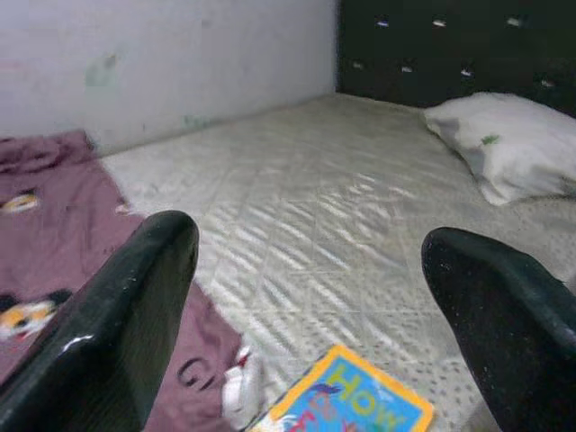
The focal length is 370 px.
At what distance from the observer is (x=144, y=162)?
123.8 centimetres

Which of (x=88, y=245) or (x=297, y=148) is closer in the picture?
(x=88, y=245)

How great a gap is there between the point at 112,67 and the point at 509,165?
1.260m

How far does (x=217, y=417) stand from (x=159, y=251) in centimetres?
43.1

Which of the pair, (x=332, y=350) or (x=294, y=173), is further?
(x=294, y=173)

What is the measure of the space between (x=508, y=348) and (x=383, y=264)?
66.8 centimetres

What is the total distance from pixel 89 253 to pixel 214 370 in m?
0.431

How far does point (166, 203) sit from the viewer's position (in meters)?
0.974

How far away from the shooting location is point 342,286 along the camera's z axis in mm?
670

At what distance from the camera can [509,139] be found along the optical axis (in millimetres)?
914

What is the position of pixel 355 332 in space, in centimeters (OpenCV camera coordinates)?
(10.3, 18.7, 58.0)

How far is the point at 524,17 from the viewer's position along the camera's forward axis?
1.237 metres

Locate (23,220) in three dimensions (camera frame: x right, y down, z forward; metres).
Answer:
(-0.647, 0.012, 0.884)

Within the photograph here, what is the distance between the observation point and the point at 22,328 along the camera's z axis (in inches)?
23.80

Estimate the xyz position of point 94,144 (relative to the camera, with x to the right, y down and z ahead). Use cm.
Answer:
(-69.3, -25.1, 129.2)

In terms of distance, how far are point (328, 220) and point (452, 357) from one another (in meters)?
0.412

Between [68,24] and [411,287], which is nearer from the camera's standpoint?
[411,287]

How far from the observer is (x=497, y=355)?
7.2cm

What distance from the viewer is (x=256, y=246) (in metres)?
0.792

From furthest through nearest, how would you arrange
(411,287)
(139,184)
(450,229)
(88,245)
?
(139,184)
(88,245)
(411,287)
(450,229)

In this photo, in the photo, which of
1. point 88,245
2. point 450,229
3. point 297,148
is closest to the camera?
point 450,229

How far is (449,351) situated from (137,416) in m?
0.565

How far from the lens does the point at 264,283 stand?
27.05 inches
